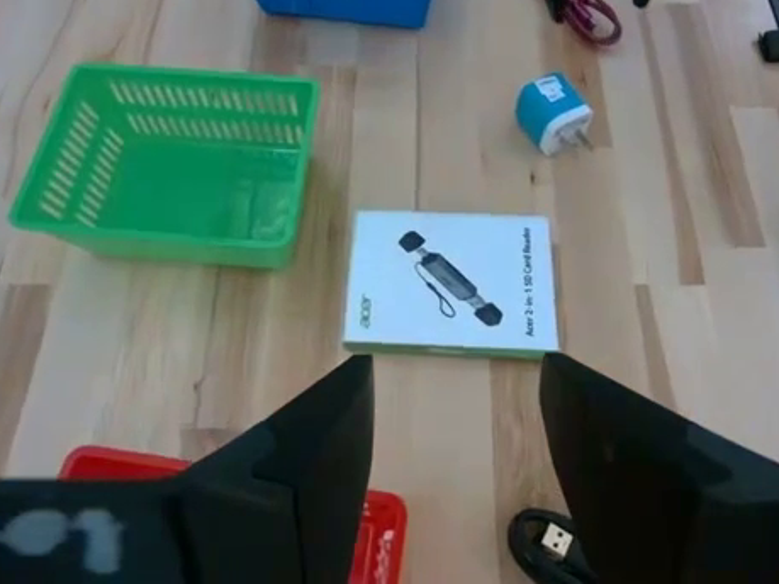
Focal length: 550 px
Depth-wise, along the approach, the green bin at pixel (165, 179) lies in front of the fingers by 27.0 cm.
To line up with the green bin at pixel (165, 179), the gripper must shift left.
